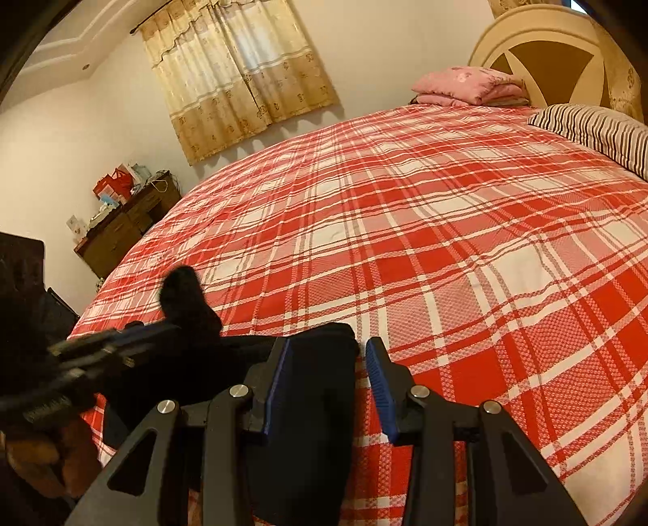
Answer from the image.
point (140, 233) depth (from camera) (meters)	1.667
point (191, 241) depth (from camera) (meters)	0.485
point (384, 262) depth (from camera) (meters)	0.229
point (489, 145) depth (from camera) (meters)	0.365
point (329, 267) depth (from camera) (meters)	0.252
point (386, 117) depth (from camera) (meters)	0.869
